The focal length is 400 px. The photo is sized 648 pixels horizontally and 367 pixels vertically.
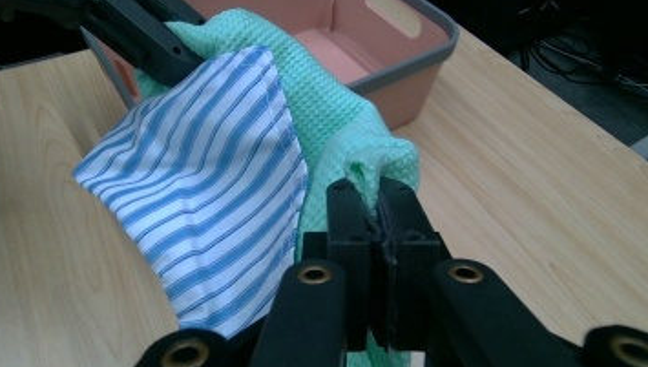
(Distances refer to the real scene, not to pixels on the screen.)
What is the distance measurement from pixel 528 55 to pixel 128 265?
5.913 ft

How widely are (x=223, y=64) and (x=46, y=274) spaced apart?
237 millimetres

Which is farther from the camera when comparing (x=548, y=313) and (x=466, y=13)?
(x=466, y=13)

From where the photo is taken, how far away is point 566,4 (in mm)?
1648

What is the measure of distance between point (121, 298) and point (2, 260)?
92 millimetres

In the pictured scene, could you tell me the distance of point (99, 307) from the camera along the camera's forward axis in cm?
26.1

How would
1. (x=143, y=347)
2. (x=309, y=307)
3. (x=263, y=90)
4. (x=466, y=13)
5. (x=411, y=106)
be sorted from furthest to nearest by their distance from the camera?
(x=466, y=13) > (x=411, y=106) > (x=143, y=347) > (x=263, y=90) > (x=309, y=307)

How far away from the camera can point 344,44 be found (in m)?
0.454

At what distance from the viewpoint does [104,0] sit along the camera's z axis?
13.8 cm

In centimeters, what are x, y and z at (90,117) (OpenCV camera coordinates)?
(-21.3, -6.0, 36.5)

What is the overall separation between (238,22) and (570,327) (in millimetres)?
293

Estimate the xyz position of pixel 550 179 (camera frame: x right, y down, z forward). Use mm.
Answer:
(209, -3, 360)

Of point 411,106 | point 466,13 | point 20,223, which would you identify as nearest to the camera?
point 20,223

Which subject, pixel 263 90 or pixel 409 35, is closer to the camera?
pixel 263 90

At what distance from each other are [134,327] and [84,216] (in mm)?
102

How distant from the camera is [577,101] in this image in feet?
4.943

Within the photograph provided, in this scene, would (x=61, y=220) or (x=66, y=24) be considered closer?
(x=66, y=24)

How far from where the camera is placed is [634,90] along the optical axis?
1.551 meters

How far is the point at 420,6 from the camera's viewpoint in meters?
0.364

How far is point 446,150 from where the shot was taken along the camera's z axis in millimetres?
372

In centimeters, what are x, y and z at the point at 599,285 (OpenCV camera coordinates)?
(21.2, 7.9, 29.8)

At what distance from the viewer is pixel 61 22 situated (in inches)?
5.60

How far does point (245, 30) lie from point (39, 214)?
0.850ft
